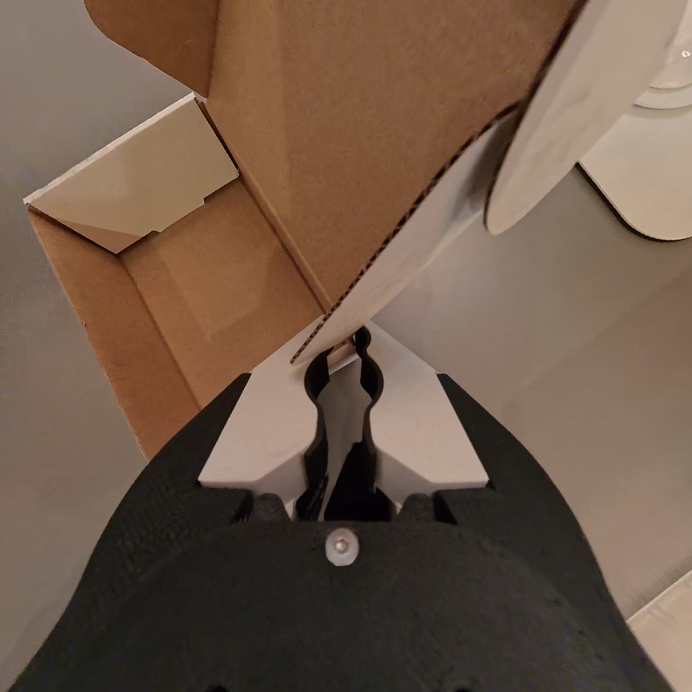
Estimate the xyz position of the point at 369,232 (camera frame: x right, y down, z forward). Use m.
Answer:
(0.008, -0.041, 0.105)

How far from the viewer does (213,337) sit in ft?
0.615

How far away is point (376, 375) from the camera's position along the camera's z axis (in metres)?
0.098

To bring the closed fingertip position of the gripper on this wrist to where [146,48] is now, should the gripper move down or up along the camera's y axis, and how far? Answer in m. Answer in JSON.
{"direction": "up", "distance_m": 0.110}

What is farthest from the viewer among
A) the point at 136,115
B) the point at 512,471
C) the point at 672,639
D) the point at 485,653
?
the point at 136,115

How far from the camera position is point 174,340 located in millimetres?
189

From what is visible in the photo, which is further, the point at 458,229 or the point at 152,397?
the point at 152,397

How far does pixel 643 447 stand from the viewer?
0.163m

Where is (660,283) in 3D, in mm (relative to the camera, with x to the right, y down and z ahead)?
(190, -38, 176)

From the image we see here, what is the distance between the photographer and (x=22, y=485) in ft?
0.595

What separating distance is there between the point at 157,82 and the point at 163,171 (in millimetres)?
117

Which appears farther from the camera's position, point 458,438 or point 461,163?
point 458,438

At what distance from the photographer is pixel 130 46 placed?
0.392 ft

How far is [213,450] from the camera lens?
0.070 m

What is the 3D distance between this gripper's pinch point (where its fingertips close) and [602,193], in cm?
18.6

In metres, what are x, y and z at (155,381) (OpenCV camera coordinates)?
(-0.105, 0.020, 0.160)

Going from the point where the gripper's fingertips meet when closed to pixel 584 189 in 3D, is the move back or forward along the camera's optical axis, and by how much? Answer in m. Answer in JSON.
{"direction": "forward", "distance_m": 0.035}

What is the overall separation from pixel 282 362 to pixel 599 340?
7.41 inches

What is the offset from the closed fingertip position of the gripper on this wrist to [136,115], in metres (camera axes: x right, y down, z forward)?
(-0.157, -0.157, 0.064)

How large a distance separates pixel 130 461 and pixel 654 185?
0.368 m

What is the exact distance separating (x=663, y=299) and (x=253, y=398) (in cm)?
23.9

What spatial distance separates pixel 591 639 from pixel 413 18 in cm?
13.0

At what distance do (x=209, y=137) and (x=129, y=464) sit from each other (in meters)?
0.201

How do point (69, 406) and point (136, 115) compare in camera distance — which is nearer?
point (69, 406)

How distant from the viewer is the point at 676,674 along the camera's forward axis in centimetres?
14.7

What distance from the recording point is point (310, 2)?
0.093 metres

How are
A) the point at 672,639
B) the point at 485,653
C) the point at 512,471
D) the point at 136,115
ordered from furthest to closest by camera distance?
the point at 136,115 > the point at 672,639 > the point at 512,471 > the point at 485,653
